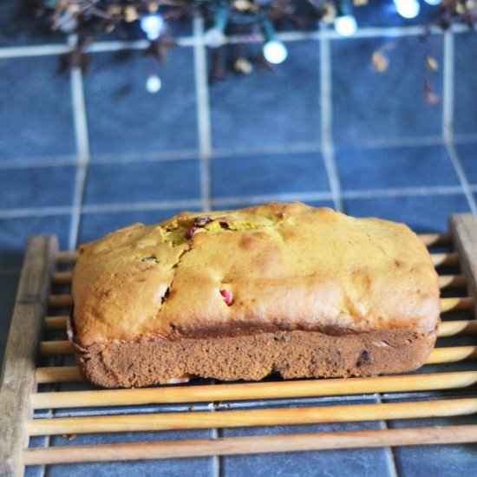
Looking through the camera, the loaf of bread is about 77.6 cm away.
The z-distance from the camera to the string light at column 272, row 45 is 98.1 cm.
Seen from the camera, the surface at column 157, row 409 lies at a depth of 79.2 cm.
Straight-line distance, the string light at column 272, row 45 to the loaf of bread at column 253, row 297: 27.4 cm.
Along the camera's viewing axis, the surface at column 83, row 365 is 78.9 cm out.
